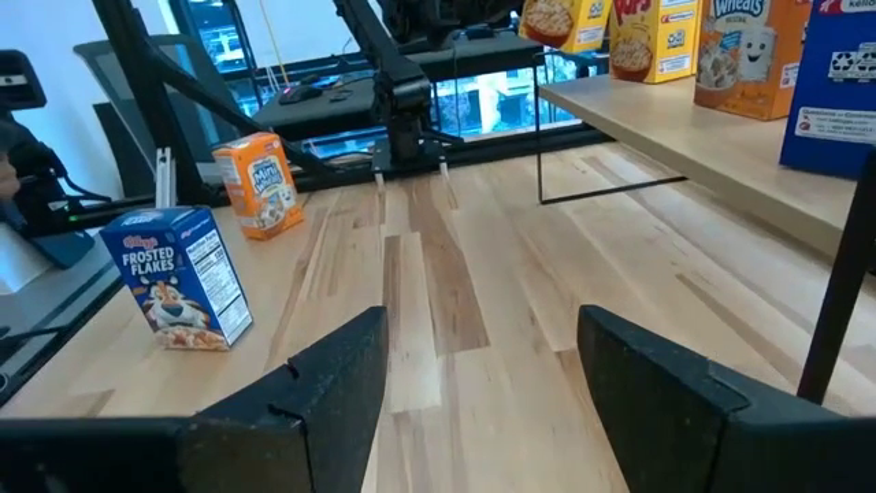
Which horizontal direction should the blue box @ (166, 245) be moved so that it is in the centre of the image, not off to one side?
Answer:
right
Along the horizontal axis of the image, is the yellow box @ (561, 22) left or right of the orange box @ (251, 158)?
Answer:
right
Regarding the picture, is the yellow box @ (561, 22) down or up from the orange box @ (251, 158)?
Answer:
up
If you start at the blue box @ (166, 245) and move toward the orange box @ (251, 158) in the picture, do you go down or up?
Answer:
up
